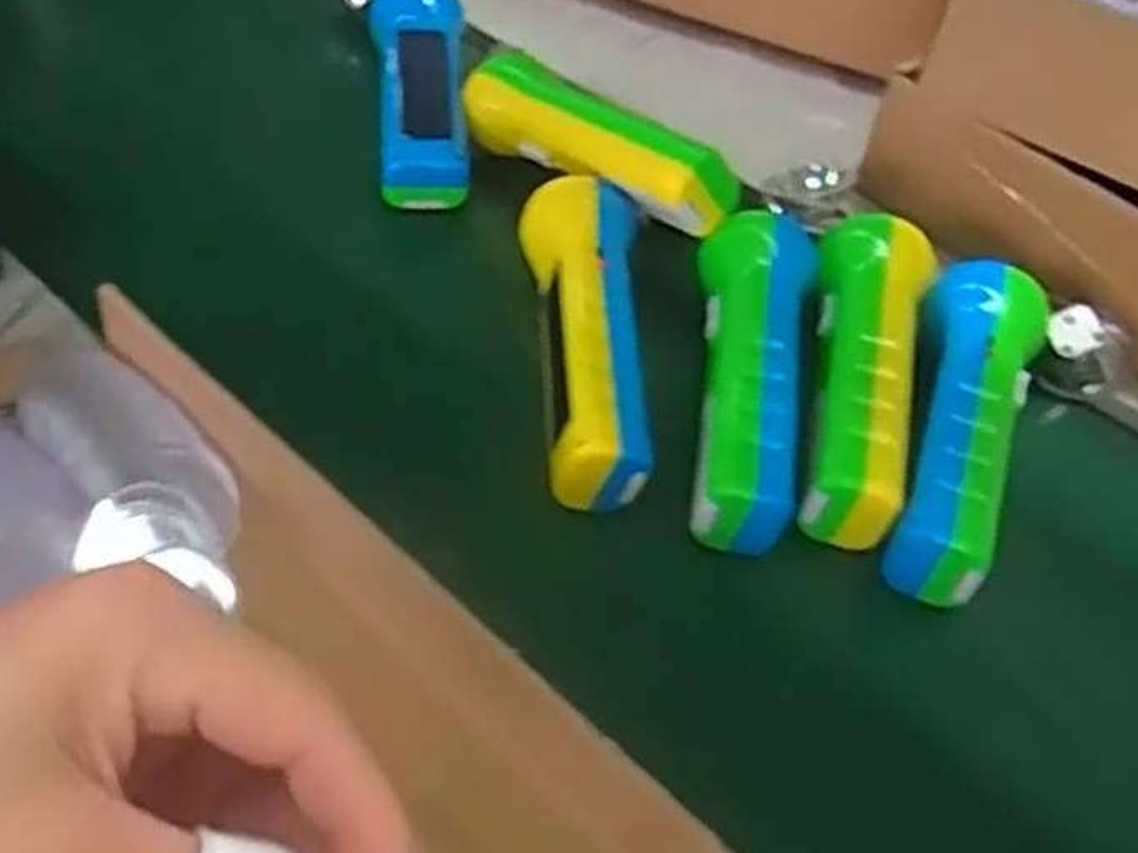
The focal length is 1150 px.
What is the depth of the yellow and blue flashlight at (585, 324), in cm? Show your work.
Opposite edges: (570, 174), (596, 514)
Real size ~ 14.5 cm
Size in the image = sqrt((596 - 570)**2 + (514 - 174)**2) = 341 px
Distance from the camera = focal length * real size / size in the image = 1150 * 14.5 / 341 = 48.9 cm
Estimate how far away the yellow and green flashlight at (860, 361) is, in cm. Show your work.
Opposite edges: (881, 211), (856, 552)
Real size ~ 14.6 cm
Size in the image = sqrt((881 - 856)**2 + (552 - 211)**2) = 342 px
Distance from the camera = focal length * real size / size in the image = 1150 * 14.6 / 342 = 49.1 cm
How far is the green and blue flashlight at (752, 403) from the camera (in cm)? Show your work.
Opposite edges: (759, 208), (748, 556)
Real size ~ 14.6 cm
Size in the image = sqrt((759 - 748)**2 + (556 - 208)**2) = 348 px
Distance from the camera = focal length * real size / size in the image = 1150 * 14.6 / 348 = 48.2 cm
